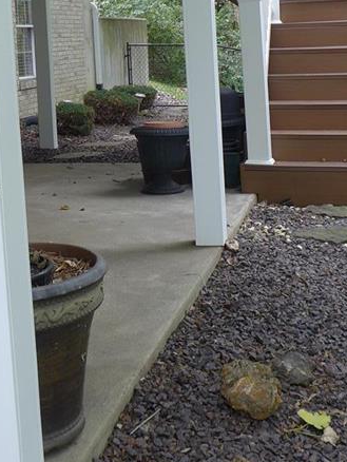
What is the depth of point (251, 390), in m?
2.674
